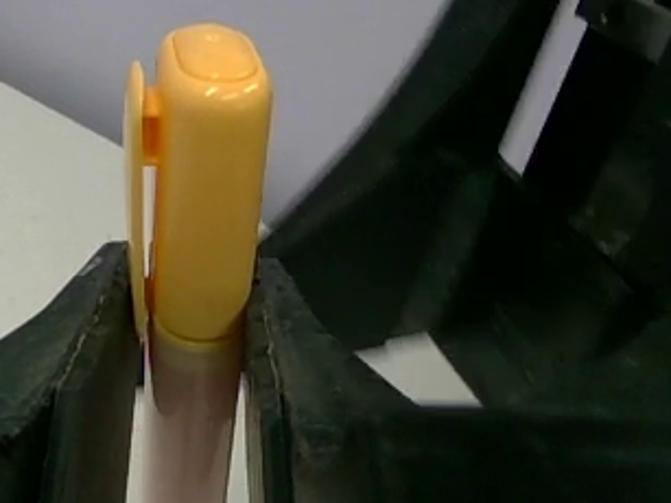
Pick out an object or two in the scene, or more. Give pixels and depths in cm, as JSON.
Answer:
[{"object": "marker", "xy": [210, 171], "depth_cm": 11.0}]

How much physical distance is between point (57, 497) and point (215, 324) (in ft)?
0.149

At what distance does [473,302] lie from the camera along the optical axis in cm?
20.2

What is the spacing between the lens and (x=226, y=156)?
0.109 m

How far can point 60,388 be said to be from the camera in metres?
0.086

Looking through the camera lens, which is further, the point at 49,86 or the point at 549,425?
the point at 49,86

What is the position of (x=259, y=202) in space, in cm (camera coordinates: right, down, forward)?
(-1.1, -0.7, 11.9)

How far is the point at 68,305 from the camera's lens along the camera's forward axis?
11.3 cm

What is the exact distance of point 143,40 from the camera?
0.812 m

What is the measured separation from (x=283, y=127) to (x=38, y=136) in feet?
0.783

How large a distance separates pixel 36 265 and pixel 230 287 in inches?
23.16

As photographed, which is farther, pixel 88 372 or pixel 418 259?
pixel 418 259

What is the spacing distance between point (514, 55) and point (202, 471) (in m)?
0.100

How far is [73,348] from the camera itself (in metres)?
0.097

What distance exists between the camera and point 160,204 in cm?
11.3

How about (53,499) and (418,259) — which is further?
(418,259)

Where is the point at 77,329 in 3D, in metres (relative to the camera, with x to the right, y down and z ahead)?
(-0.032, 0.010, 0.104)

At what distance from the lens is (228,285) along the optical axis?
4.84 inches
